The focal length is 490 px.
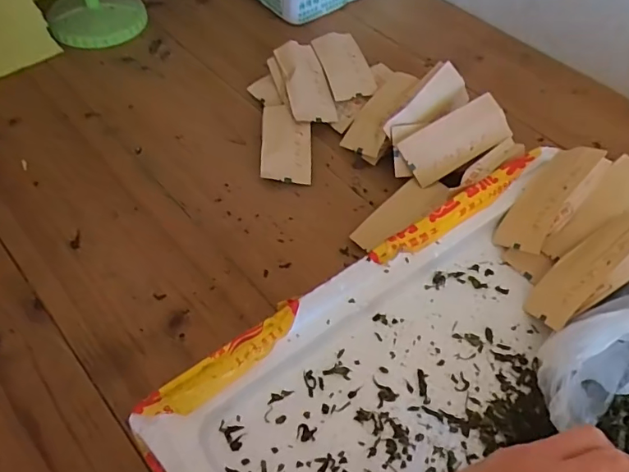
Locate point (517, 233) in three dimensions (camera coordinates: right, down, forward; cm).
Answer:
(18.0, -0.2, 43.5)

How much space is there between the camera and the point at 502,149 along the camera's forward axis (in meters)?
0.49

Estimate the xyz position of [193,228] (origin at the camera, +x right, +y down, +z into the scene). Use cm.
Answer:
(-11.9, -0.7, 49.0)

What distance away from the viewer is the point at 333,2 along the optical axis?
0.71 meters

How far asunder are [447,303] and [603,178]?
0.559 ft

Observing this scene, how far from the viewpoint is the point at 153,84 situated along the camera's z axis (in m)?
0.62

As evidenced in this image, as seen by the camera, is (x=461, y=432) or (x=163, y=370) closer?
(x=461, y=432)

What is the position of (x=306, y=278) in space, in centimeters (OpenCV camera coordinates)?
(-0.7, 4.0, 45.8)

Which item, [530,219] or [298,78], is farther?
[298,78]

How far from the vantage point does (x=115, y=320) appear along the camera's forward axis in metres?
0.42

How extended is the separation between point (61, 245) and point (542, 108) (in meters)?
0.56

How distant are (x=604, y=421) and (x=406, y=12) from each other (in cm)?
62.7

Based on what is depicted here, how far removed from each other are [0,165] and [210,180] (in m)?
0.23

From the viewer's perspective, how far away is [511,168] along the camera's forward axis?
1.537 feet

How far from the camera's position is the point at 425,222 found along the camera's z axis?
1.400 feet

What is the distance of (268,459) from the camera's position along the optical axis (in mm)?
339

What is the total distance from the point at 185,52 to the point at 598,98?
528mm

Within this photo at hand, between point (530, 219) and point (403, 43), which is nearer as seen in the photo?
point (530, 219)

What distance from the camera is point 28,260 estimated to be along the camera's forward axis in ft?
1.54

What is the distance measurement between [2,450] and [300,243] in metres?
0.29

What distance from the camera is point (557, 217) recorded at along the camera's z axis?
416mm

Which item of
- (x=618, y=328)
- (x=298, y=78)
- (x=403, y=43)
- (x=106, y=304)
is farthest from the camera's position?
(x=403, y=43)

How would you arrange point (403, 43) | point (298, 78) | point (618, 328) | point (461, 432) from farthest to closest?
point (403, 43)
point (298, 78)
point (461, 432)
point (618, 328)
